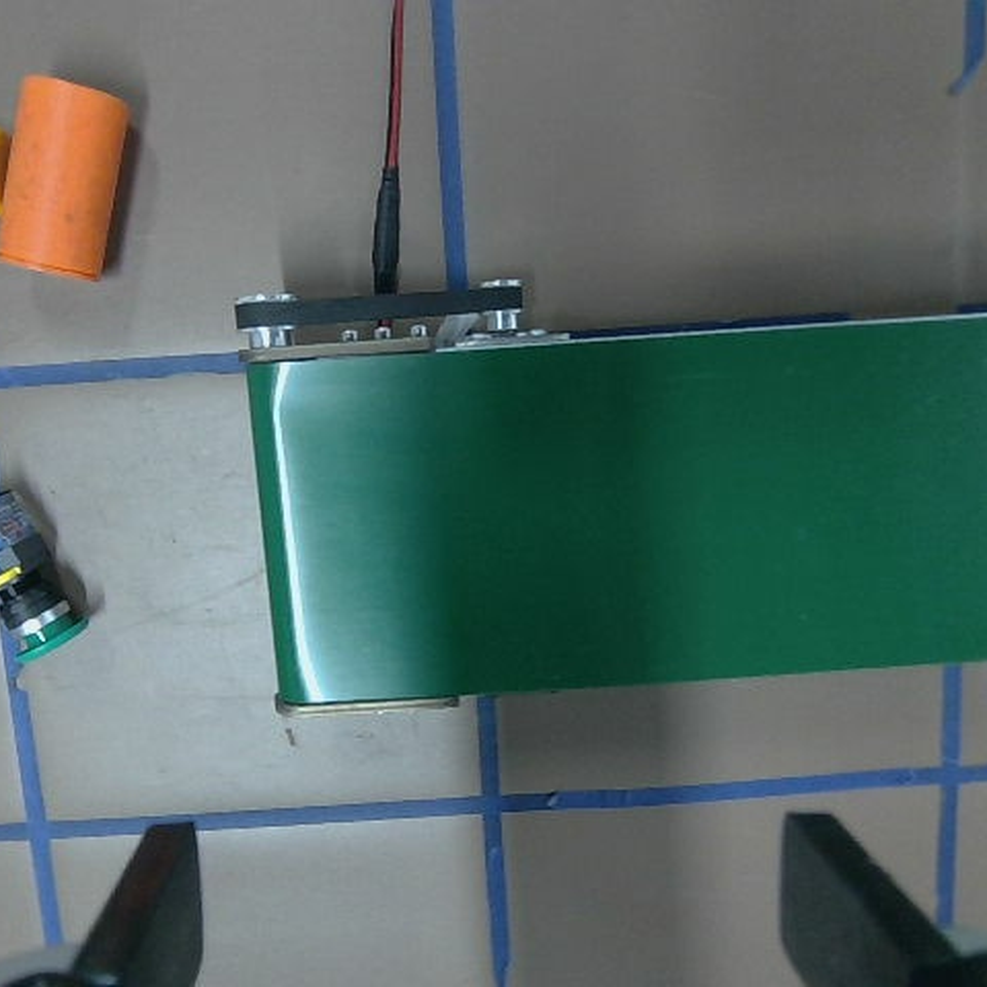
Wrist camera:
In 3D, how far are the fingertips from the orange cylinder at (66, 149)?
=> Around 363 millimeters, I'd say.
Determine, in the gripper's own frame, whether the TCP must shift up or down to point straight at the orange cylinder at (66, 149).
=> Go up.
